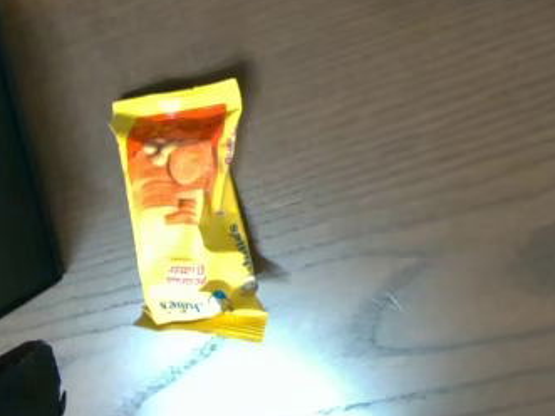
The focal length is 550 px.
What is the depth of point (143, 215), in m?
0.245
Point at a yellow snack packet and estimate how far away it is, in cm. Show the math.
Position in the image: (175, 126)
Opposite edges: (173, 93), (202, 331)
Apparent span = √((202 - 173)² + (331 - 93)²) = 240 px
True span ≈ 11.2 cm
Depth = focal length × true span / apparent span = 550 × 11.2 / 240 = 25.7 cm
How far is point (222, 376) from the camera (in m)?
0.285
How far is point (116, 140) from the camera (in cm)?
27.0
